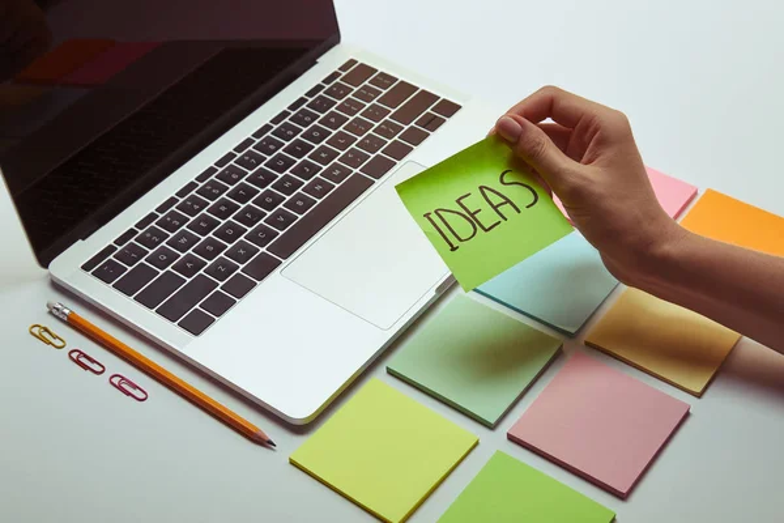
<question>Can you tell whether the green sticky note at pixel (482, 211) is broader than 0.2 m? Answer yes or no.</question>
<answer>No</answer>
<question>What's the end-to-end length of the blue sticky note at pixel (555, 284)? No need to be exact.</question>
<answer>Best guess, 0.08 m.</answer>
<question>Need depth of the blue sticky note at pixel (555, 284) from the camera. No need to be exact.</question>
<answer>0.97 m from the camera.</answer>
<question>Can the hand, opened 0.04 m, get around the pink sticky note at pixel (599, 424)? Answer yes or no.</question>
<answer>No</answer>
